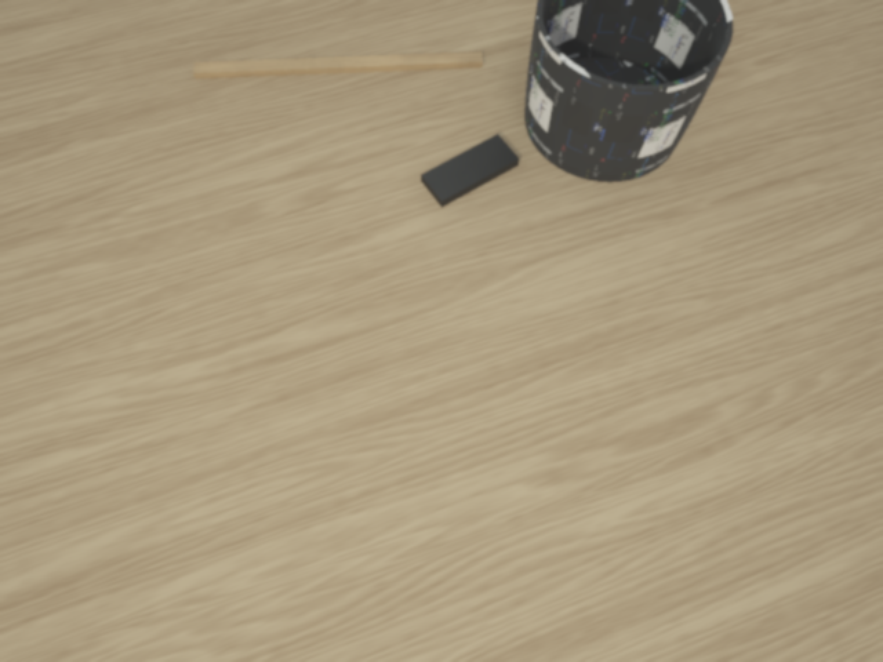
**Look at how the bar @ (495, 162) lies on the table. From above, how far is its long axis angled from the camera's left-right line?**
33°.

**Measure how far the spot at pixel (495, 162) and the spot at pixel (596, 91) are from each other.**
9.7 centimeters.

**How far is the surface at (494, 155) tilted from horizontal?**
0°.

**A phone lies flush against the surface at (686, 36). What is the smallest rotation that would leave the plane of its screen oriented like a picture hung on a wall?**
1°.

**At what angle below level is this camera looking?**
66°.

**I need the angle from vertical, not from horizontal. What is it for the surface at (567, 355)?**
90°.

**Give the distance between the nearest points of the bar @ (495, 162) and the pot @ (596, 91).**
1.9 centimeters.

